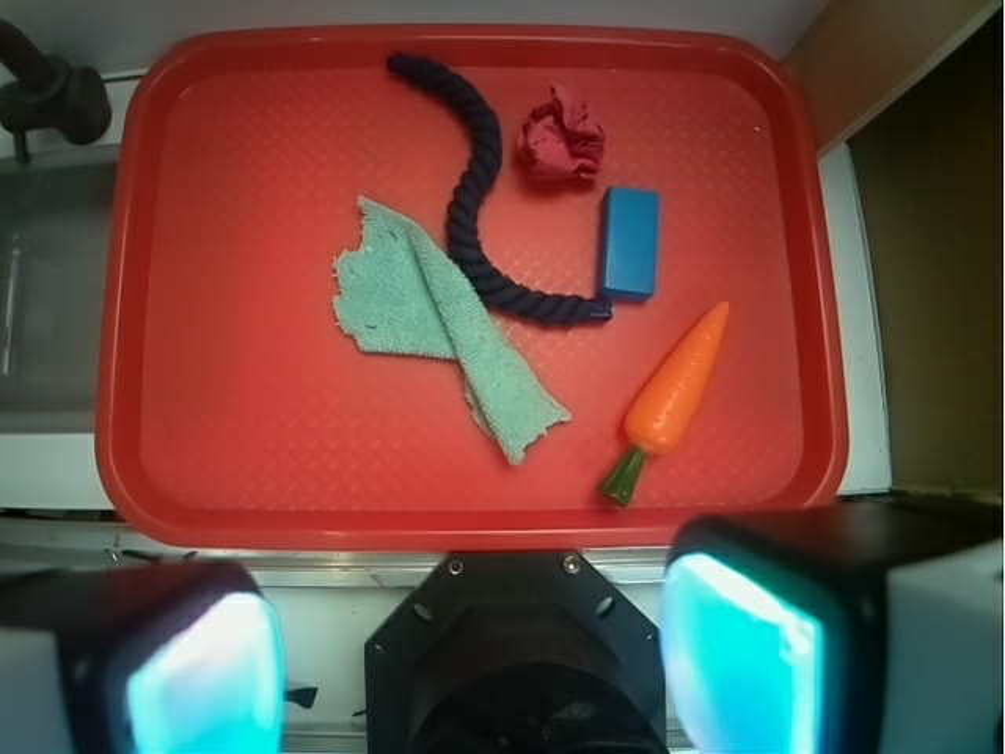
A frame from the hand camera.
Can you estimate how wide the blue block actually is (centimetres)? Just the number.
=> 3.3
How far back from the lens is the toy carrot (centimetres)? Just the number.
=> 29.0
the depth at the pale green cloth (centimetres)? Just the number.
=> 30.4
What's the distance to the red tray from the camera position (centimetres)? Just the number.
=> 31.1
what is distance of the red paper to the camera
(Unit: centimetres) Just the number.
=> 30.2
